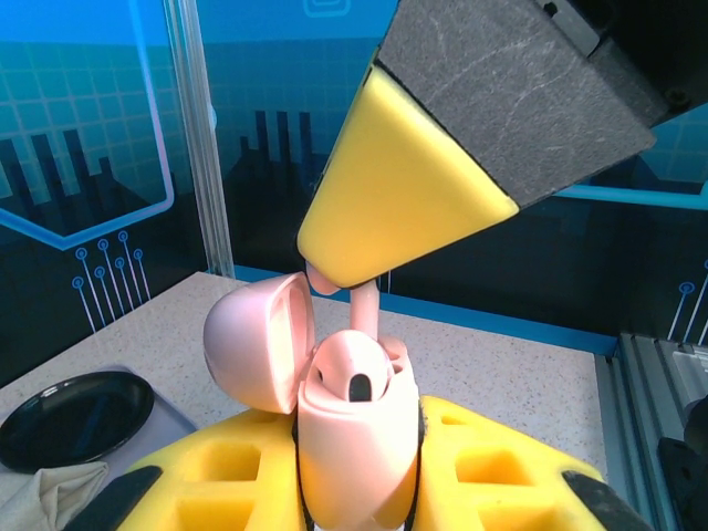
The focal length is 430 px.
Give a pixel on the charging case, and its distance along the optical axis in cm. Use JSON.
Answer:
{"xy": [354, 437], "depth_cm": 6.9}

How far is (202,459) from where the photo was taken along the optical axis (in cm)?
7.2

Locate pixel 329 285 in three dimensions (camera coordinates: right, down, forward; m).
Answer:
(-0.005, 0.005, 0.094)

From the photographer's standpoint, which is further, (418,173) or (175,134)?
(175,134)

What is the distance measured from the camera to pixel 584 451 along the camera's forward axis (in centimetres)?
44.5

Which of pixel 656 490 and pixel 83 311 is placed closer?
pixel 656 490

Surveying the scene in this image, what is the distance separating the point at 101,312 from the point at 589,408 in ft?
2.292

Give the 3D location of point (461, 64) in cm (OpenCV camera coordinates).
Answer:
(1.8, -3.4, 7.2)

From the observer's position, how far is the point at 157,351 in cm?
61.6

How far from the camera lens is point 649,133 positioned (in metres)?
0.079

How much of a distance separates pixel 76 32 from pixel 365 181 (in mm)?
690

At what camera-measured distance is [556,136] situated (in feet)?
0.248

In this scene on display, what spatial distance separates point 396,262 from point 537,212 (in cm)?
59.8

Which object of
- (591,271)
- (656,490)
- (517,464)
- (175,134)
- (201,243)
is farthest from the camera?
(201,243)

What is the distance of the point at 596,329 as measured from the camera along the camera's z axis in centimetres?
64.8

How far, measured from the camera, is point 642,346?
0.603 m

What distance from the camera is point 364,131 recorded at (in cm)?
7.2

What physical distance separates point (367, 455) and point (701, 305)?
69.4 centimetres
